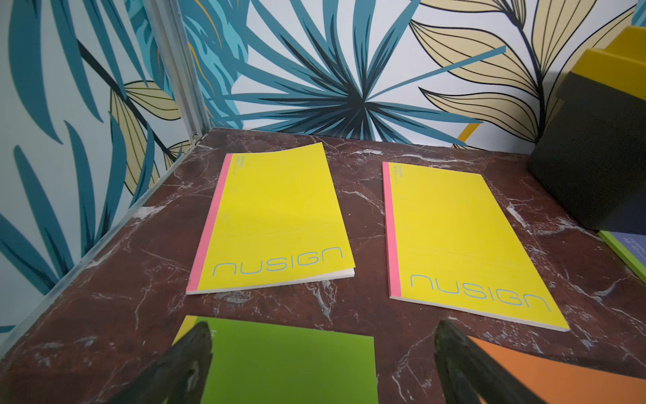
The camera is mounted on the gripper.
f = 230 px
TCP line-up move for the green notebook @ <272, 364> (metres): left by 0.035, down by 0.081
gripper approach offset of the green notebook @ <272, 364> (metres): 0.032
